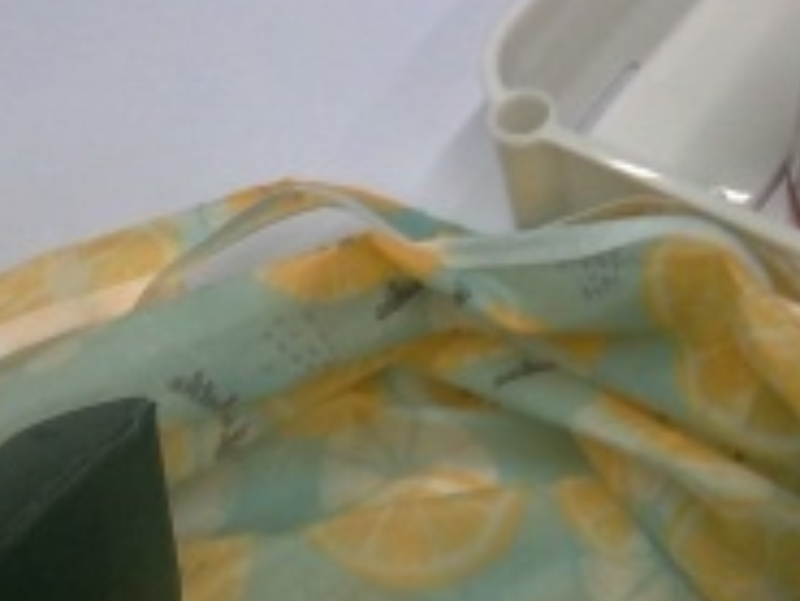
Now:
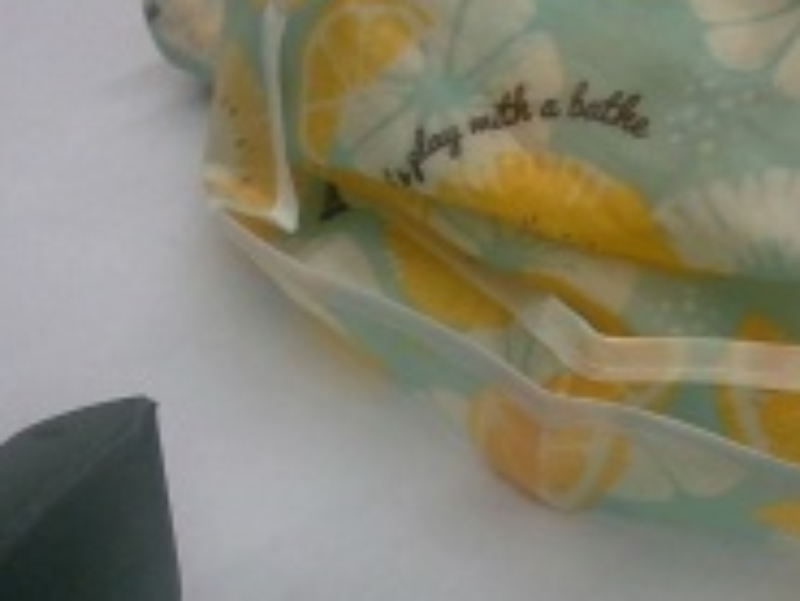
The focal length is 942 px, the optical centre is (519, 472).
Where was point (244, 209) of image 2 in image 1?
out of view
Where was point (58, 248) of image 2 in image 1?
out of view
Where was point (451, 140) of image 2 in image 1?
out of view
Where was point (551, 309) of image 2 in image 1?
out of view
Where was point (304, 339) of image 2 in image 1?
out of view
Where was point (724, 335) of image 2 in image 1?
out of view
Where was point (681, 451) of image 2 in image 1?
out of view
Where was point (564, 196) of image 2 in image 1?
out of view
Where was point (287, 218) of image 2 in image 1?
out of view
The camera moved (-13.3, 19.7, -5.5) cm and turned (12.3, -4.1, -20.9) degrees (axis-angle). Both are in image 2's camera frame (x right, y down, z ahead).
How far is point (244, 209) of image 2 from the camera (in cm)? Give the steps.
Match in image 1: out of view, so can't triangulate
Depth by eye ≈ 18.1 cm
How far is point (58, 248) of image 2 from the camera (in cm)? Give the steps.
Match in image 1: out of view, so can't triangulate
Depth by eye ≈ 20.0 cm
